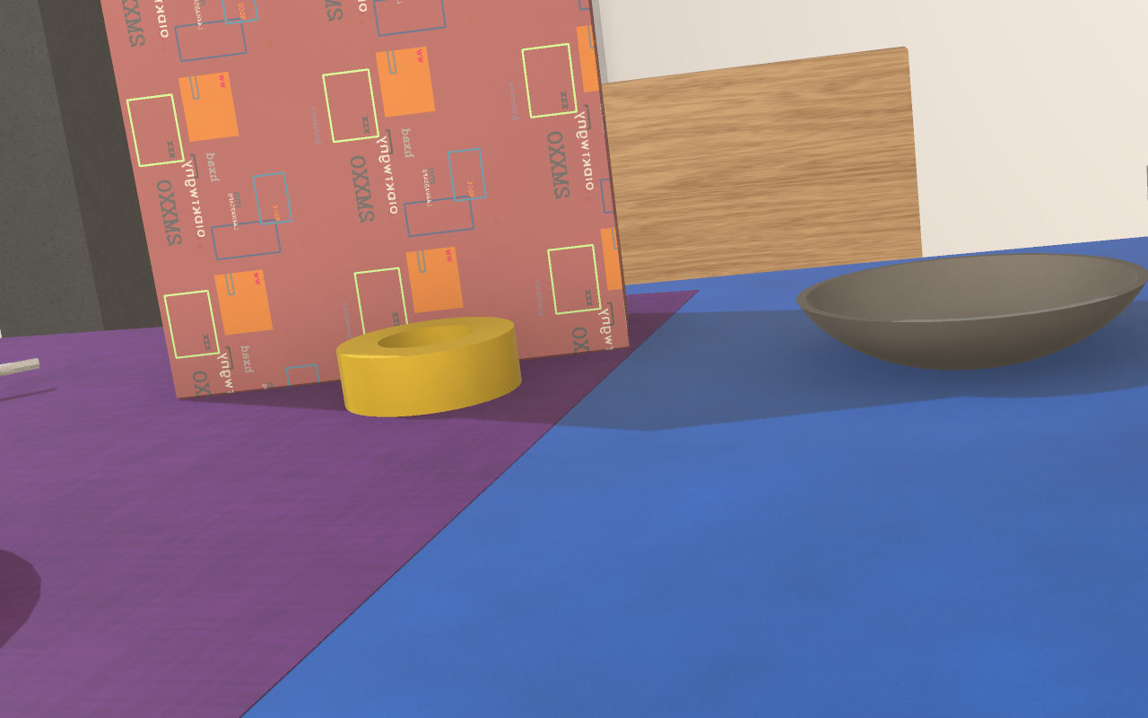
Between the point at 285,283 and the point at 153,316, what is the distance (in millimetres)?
3179

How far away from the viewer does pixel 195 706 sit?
23.9 cm

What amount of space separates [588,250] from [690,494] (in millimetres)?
173

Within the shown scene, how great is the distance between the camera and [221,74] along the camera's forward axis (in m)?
0.467

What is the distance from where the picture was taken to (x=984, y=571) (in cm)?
25.4

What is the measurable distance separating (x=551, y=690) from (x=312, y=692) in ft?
0.143

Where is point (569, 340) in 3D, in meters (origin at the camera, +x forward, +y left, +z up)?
(0.483, 0.001, 0.007)

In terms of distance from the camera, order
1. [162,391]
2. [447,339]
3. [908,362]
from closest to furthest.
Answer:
[908,362], [447,339], [162,391]

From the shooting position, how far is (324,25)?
462 mm

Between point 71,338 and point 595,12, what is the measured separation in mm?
4479

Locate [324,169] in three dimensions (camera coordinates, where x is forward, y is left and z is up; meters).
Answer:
(0.473, 0.087, 0.066)

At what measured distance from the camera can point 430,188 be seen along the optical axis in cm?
47.3

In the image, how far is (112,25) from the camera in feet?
1.523

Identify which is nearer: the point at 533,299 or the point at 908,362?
the point at 908,362

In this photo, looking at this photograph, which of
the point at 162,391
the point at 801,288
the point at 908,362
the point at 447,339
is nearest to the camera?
the point at 908,362

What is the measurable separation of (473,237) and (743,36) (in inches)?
165.56

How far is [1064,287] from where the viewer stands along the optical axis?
436mm

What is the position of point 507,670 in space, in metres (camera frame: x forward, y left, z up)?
(0.238, 0.012, -0.054)

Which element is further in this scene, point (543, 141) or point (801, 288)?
point (801, 288)

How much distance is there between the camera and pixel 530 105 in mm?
466

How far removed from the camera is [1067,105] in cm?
375.0

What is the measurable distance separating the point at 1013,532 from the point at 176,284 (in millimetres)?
317

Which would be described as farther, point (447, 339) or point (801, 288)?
point (801, 288)
